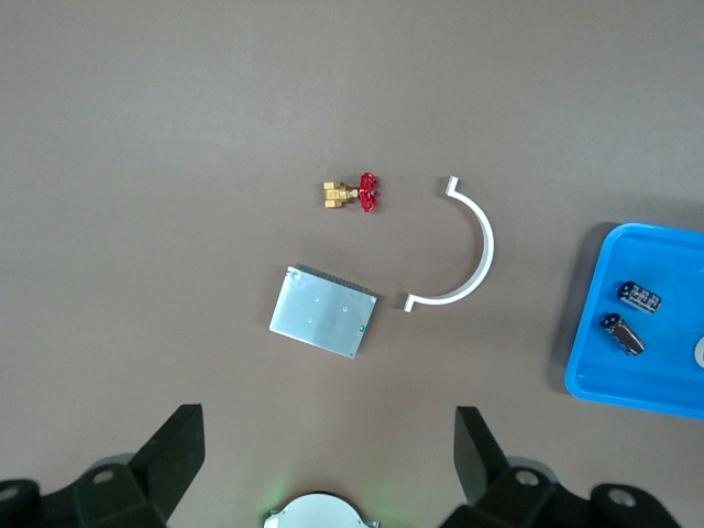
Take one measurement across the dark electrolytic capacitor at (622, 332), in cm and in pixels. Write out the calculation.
Physical size ≈ 7.1 cm
Opposite edges: (606, 316), (641, 352)
Size in pixels = √((641 - 606)² + (352 - 316)²) = 50 px
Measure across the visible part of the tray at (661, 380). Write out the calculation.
Physical size ≈ 26.6 cm
Opposite edges: (632, 407), (662, 226)
Size in pixels = √((662 - 632)² + (407 - 226)²) = 183 px
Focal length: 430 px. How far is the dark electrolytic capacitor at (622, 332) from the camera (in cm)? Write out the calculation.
Depth = focal length × physical size / size in pixels = 430 × 7.1 / 50 = 61.1 cm
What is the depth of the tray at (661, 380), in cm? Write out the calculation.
Depth = focal length × physical size / size in pixels = 430 × 26.6 / 183 = 62.5 cm
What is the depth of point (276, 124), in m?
0.59
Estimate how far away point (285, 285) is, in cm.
59.5
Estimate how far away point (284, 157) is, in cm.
59.6
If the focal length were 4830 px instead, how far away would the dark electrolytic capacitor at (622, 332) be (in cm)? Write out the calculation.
Depth = focal length × physical size / size in pixels = 4830 × 7.1 / 50 = 685.9 cm
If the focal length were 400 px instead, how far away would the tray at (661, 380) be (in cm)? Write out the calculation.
Depth = focal length × physical size / size in pixels = 400 × 26.6 / 183 = 58.1 cm
